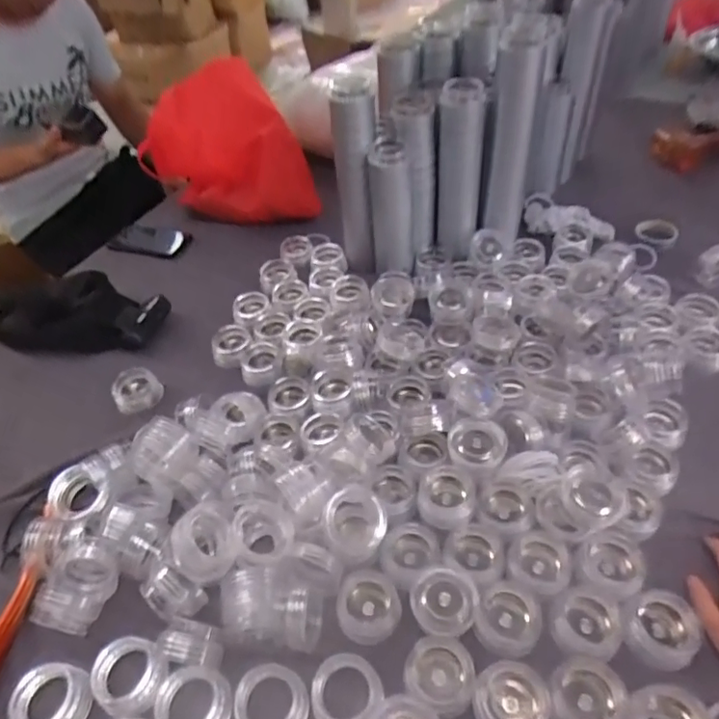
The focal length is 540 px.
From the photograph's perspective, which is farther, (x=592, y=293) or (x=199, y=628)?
(x=592, y=293)

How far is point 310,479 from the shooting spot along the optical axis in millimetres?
573

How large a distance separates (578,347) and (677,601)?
0.334 metres

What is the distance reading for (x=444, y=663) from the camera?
0.500 m

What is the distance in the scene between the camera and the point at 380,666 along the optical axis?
0.523 meters

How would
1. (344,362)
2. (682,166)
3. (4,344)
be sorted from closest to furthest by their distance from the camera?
(344,362) → (4,344) → (682,166)

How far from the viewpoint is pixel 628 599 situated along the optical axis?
1.699ft

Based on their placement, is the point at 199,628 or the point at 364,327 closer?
the point at 199,628

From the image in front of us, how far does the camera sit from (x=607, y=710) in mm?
460

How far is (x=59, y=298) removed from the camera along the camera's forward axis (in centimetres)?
86.5

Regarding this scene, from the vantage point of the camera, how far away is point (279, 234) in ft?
3.572

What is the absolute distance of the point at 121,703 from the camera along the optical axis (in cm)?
49.1

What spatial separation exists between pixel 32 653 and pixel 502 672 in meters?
0.458

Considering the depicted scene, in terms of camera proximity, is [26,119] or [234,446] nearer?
[234,446]

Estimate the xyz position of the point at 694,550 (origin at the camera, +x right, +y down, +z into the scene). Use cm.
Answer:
(35.6, 20.3, 57.8)

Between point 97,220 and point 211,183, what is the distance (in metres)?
0.618

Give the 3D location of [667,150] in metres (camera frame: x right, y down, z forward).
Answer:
(0.634, -0.429, 1.119)

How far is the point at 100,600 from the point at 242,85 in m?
0.855

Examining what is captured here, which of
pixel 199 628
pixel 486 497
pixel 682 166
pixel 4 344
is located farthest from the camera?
pixel 682 166

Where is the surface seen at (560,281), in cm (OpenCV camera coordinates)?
(30.6, -11.8, 82.8)

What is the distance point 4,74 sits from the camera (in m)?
1.076

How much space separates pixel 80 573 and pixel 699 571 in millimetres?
651

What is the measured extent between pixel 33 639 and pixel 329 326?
0.506 meters
